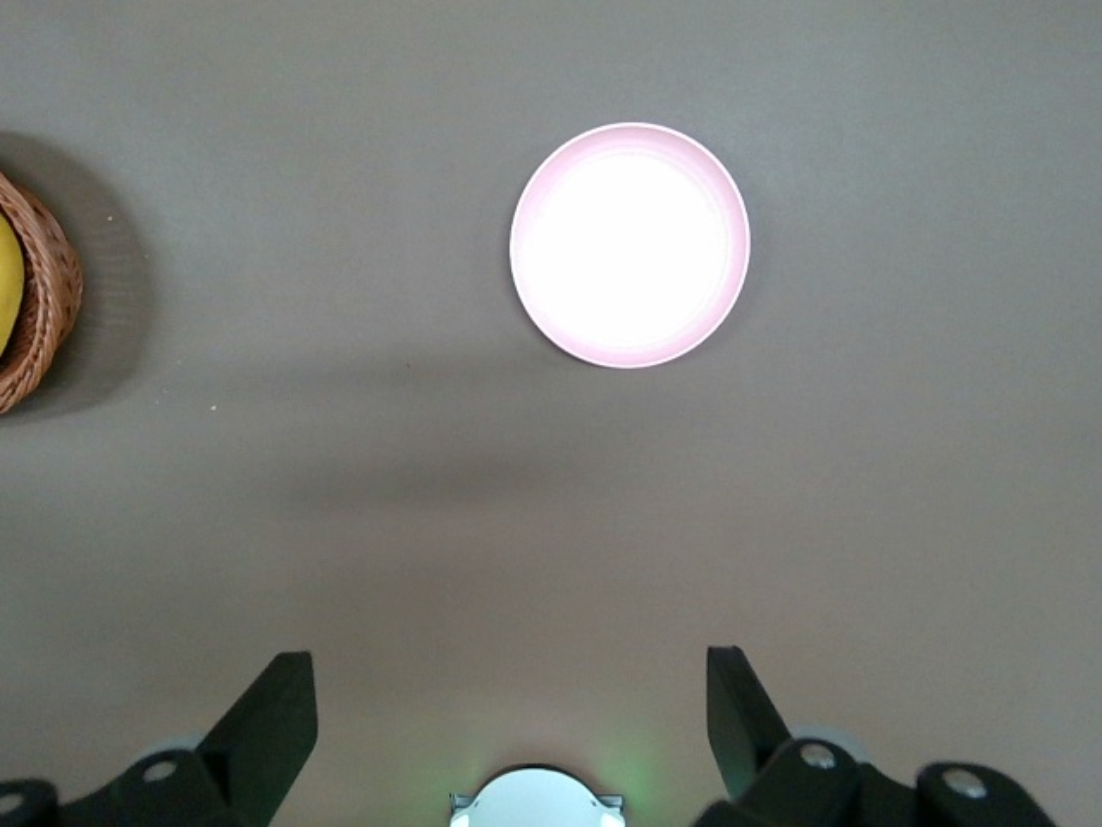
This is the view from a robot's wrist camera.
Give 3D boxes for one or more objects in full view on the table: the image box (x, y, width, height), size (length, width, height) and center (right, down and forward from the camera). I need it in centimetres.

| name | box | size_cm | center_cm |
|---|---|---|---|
| pink plate | [510, 122, 241, 247] | [19.2, 19.0, 1.9] | [6.5, -13.8, 56.1] |

